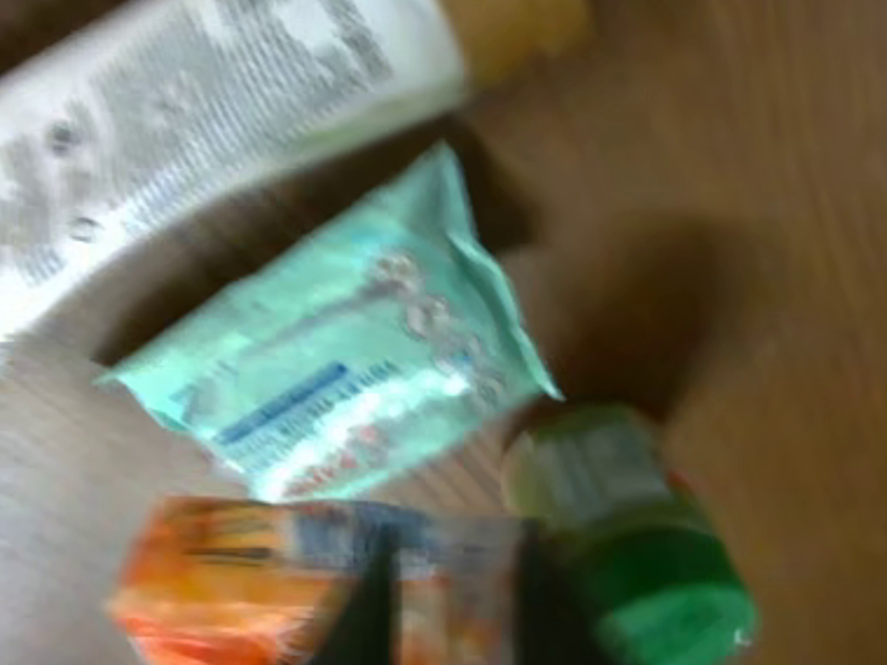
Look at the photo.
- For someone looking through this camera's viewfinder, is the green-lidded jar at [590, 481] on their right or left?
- Right.
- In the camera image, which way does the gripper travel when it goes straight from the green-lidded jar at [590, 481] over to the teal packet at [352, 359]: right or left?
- Left.
